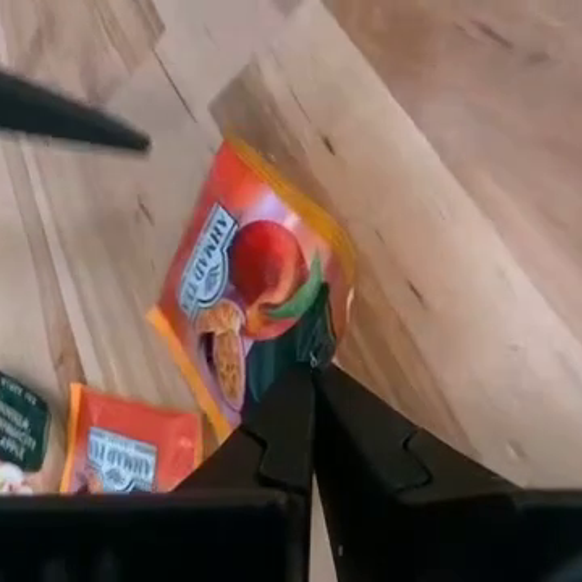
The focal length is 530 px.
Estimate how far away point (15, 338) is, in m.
0.21
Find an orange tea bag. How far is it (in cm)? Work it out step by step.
Pixel: (249, 314)
Edges: (207, 415), (300, 195)
Span in the image = √((300 − 207)² + (415 − 195)²) = 239 px
Real span ≈ 6.2 cm
Distance = focal length × real span / span in the image = 530 × 6.2 / 239 = 13.7 cm
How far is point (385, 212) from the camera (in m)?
0.12
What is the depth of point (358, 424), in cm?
7.6
